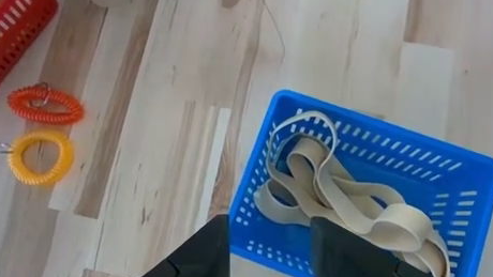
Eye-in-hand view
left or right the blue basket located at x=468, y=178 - right
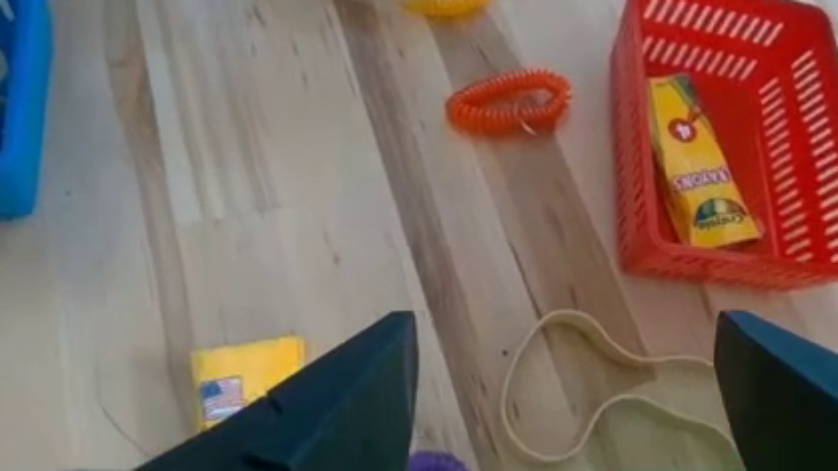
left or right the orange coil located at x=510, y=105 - left
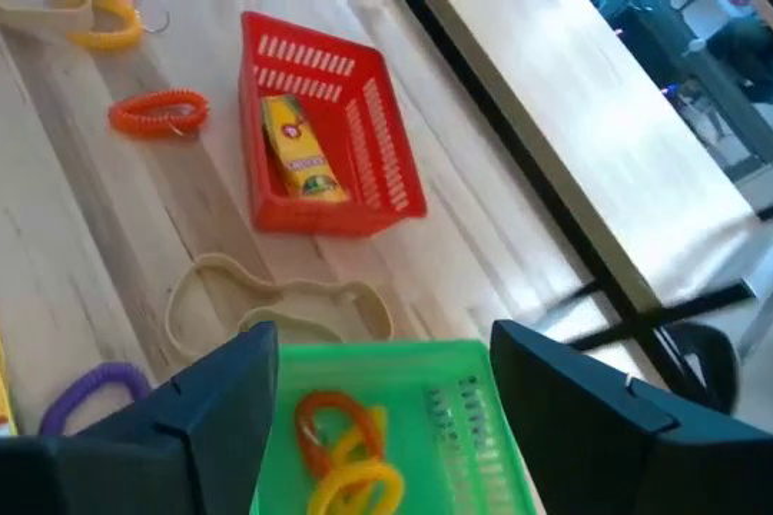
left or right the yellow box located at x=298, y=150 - left
